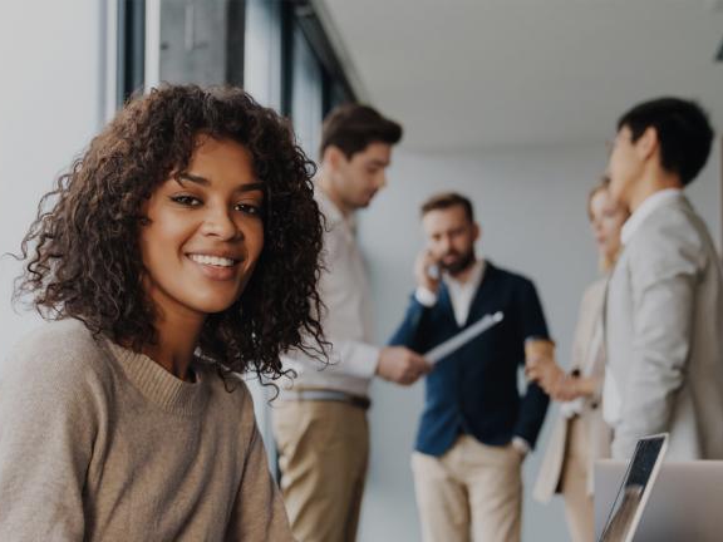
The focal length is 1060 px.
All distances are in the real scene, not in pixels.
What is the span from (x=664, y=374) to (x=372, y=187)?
1.08m

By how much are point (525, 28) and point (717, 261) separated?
2317 mm

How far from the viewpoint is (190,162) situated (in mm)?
1391

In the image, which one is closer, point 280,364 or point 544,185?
point 280,364

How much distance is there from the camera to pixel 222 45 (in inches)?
116

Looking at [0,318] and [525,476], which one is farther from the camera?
[525,476]

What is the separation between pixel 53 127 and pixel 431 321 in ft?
6.01

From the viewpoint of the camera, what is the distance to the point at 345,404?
2809 mm

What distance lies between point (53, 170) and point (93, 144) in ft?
2.86

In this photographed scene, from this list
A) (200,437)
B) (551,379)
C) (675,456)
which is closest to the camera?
(200,437)

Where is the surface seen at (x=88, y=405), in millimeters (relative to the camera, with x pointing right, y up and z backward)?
(-304, -150, -1196)

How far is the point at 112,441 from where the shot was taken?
4.10 ft

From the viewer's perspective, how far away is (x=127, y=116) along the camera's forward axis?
1440mm

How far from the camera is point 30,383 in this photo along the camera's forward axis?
1.16m

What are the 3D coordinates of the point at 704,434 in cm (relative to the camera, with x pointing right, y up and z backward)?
(80, -38, -245)

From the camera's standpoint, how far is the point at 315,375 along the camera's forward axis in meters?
2.80

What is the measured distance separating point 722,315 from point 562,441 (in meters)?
0.84

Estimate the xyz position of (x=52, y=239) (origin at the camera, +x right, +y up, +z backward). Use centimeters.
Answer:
(-41, 4, -143)

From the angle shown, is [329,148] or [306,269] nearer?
[306,269]

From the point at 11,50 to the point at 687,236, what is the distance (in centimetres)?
152

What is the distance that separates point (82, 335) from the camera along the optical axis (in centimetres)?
126

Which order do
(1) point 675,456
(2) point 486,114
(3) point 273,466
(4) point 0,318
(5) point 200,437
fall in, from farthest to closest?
1. (2) point 486,114
2. (3) point 273,466
3. (1) point 675,456
4. (4) point 0,318
5. (5) point 200,437

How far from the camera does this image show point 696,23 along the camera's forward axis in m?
4.50
